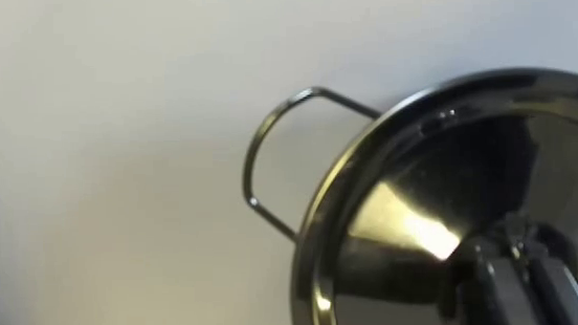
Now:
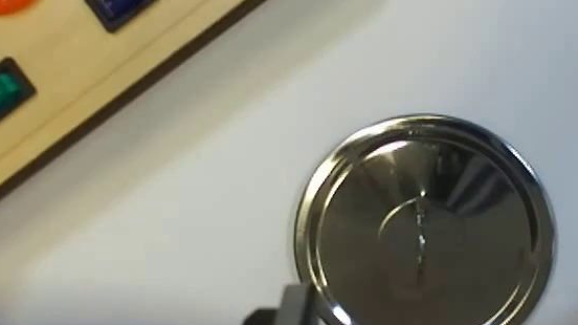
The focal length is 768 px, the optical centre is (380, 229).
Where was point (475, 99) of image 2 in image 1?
out of view
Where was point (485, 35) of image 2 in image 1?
out of view
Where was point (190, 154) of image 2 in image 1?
out of view
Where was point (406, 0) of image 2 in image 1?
out of view
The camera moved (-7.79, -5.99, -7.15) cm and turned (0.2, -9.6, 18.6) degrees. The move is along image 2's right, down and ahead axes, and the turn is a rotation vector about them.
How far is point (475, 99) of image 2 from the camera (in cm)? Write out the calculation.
Match in image 1: out of view, so can't triangulate
Estimated depth ≈ 28.5 cm
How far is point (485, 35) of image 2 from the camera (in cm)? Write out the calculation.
Match in image 1: out of view, so can't triangulate
Estimated depth ≈ 28.0 cm
